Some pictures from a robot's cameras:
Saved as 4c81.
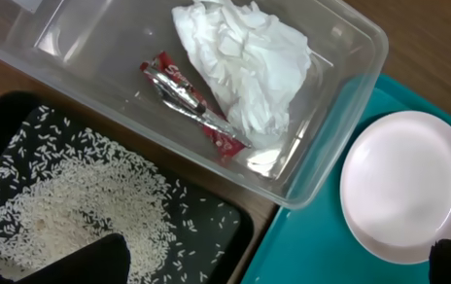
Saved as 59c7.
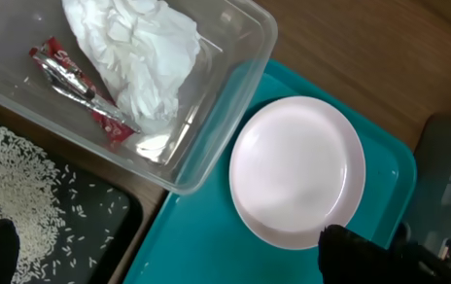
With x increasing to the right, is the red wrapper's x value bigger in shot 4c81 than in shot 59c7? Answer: Yes
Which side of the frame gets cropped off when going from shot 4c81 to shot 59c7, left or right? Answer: Left
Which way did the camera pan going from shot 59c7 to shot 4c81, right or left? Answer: Left
